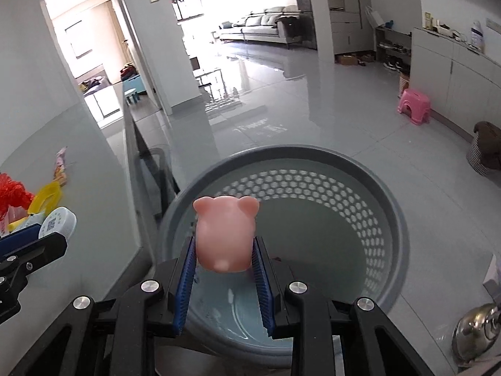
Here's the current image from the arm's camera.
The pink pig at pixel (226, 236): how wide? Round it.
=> Around 3 cm
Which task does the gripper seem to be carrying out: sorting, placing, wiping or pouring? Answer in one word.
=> Placing
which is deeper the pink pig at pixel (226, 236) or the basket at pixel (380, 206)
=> The basket
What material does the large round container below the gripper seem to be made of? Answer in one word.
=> Plastic
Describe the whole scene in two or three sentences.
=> A gripper with black and blue fingers holds a small pink pig toy over a round grey basket with a perforated side. Around it is a bright home interior with a shiny tiled floor, a pale tabletop on the left and white cabinets on the right. A pink stool stands near the cabinets, and a light-coloured sofa is visible in the background.
